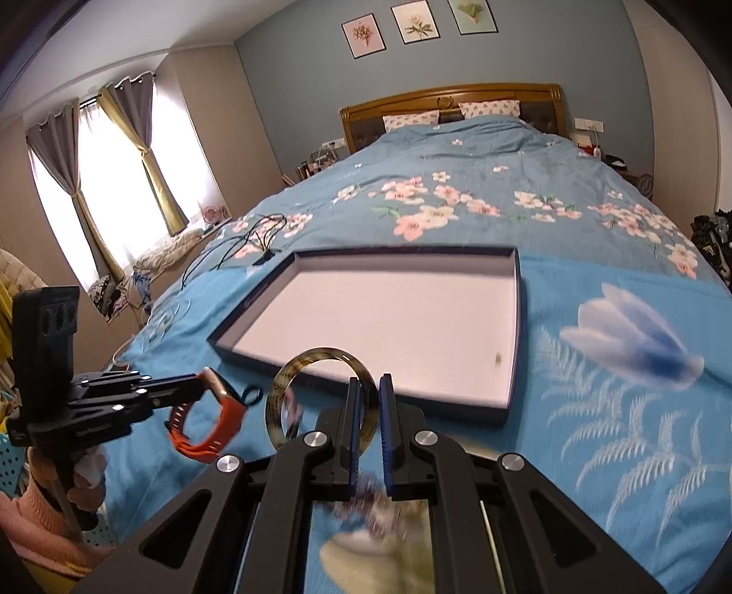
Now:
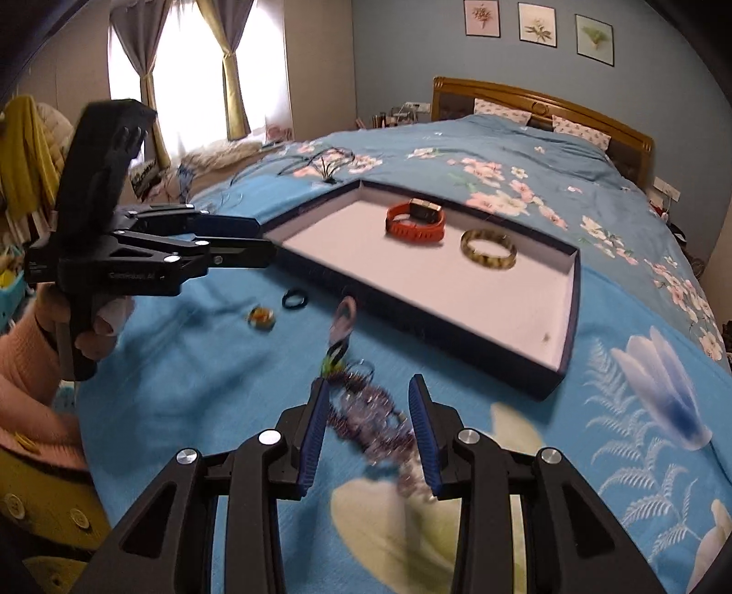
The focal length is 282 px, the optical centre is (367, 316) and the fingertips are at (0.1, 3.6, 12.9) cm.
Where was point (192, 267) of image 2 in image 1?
[137, 412]
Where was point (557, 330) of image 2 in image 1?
[507, 345]
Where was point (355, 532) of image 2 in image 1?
[344, 577]
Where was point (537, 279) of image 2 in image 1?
[478, 295]
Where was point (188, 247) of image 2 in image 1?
[130, 398]
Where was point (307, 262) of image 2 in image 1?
[257, 362]
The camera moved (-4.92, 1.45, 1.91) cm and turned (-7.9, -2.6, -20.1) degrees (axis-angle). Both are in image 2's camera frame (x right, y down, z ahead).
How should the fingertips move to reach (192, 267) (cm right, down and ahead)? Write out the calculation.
In image 1: (137, 412)
Lens distortion: too large to triangulate
Depth by eye ≈ 12.3 cm
Right of the camera ≈ -9.0 cm
Down from the camera ≈ -2.5 cm
Offset = (right, down, depth) - fingertips = (-9.0, -2.5, 12.3) - (0.1, 3.6, 12.9) = (-9.1, -6.1, -0.6) cm
Would the fingertips close on that exact spot? no
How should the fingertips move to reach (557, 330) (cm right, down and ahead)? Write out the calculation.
In image 1: (507, 345)
Lens distortion: too large to triangulate
Depth by eye ≈ 19.5 cm
Right of the camera ≈ 15.8 cm
Down from the camera ≈ 1.2 cm
Offset = (right, down, depth) - fingertips = (15.8, 1.2, 19.5) - (0.1, 3.6, 12.9) = (15.7, -2.4, 6.6) cm
Would the fingertips close on that exact spot? no
